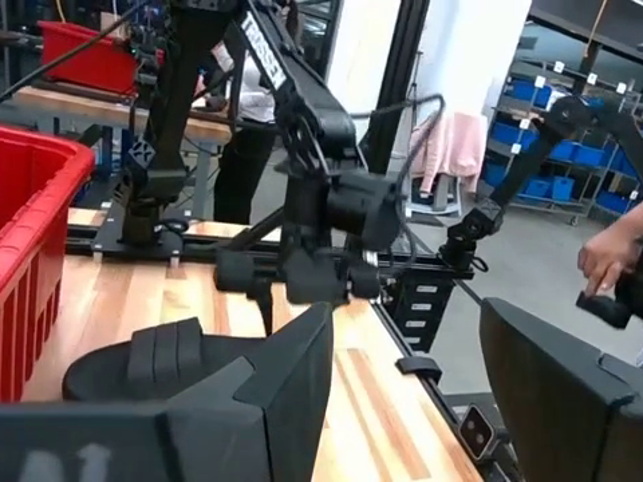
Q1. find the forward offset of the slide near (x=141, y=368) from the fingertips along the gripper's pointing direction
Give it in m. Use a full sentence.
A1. The forward distance from the fingertips along the tool axis to the slide near (x=141, y=368) is 0.254 m.

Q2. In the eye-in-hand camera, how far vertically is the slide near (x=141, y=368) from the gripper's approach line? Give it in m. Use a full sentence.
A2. Seen from the wrist camera, the slide near (x=141, y=368) sits off the gripper axis vertically, at 0.198 m down.

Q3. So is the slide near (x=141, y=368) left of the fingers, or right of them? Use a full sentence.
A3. To bring the tool in line with the slide near (x=141, y=368), nudge it left.

